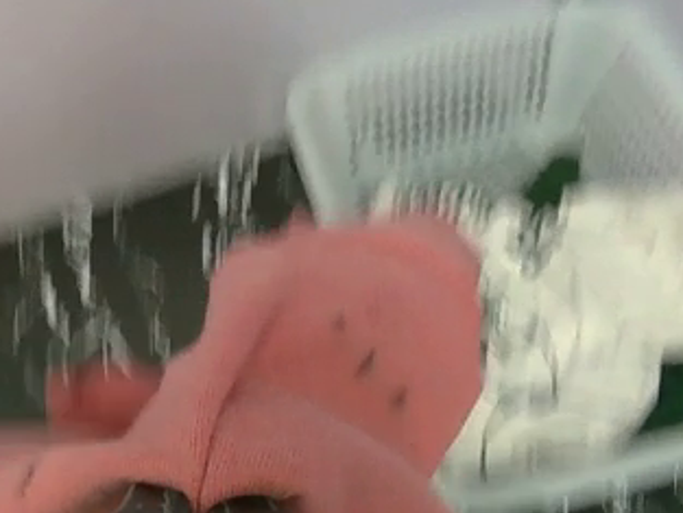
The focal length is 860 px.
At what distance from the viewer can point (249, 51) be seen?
65.1cm

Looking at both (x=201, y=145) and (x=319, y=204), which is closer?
(x=319, y=204)

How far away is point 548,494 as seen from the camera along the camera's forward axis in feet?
1.60

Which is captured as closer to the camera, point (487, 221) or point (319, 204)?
point (319, 204)

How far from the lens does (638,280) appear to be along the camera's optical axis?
615 mm

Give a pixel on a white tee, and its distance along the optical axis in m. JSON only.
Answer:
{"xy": [605, 304], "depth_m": 0.609}

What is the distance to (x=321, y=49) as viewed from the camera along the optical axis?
2.225 feet

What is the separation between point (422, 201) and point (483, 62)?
0.371 feet

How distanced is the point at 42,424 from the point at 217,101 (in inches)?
11.32

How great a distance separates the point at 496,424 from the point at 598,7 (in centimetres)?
32.2

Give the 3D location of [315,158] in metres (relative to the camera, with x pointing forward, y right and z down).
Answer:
(0.615, -0.020, -0.068)

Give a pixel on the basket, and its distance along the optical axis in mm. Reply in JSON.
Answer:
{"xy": [441, 110], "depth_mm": 705}

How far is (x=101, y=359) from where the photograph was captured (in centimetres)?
65.2

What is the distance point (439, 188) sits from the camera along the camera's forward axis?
28.28 inches

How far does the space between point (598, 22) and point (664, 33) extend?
0.06 metres

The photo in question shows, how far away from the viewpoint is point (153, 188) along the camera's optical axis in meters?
0.73

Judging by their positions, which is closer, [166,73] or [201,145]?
[166,73]

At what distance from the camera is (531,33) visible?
2.249ft

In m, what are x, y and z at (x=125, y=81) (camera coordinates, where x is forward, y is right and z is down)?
(0.629, -0.160, -0.129)
